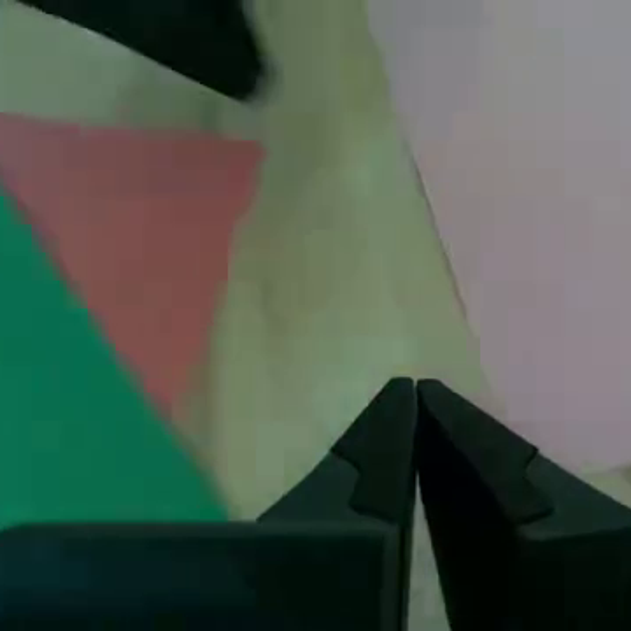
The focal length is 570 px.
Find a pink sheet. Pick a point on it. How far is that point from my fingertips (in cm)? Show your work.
Where the fingertips would meet: at (422, 414), depth ~ 10.9 cm
Pink sheet: at (132, 198), depth ~ 18.1 cm
Ahead = object depth - fingertip depth = 18.1 - 10.9 = 7.2 cm
Right of the fingertips ~ -8.5 cm
Down from the fingertips ~ -5.6 cm
Total distance = sqrt(ahead**2 + right**2 + down**2) = sqrt(7.2**2 + (-8.5)**2 + (-5.6)**2) = 12.5 cm
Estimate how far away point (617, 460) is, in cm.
13.9
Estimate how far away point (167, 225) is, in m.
0.176
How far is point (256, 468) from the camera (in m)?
0.140
